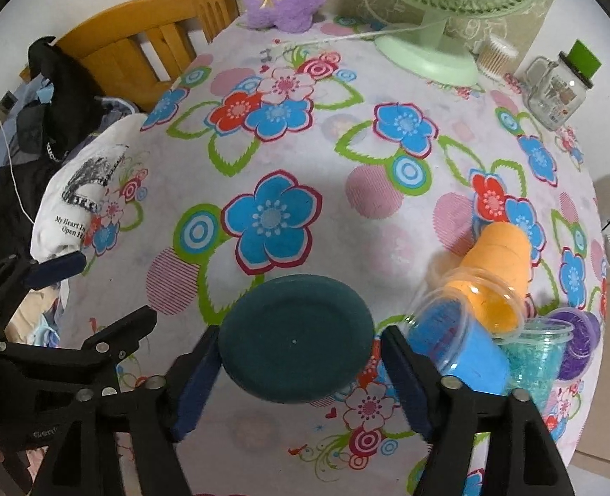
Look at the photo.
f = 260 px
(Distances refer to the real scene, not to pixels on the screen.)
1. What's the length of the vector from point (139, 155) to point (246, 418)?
12.0 inches
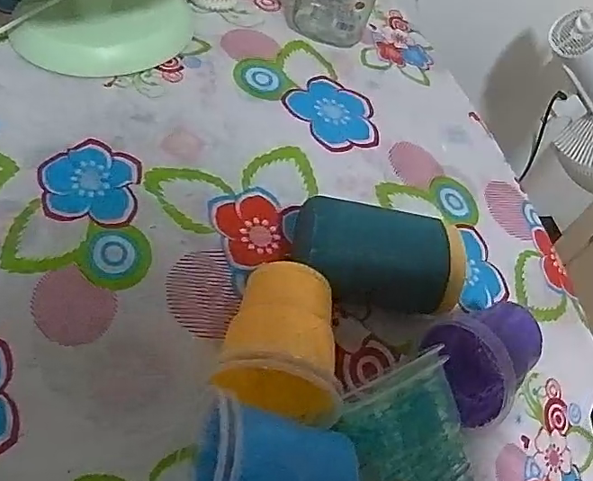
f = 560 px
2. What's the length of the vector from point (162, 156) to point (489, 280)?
10.7 inches
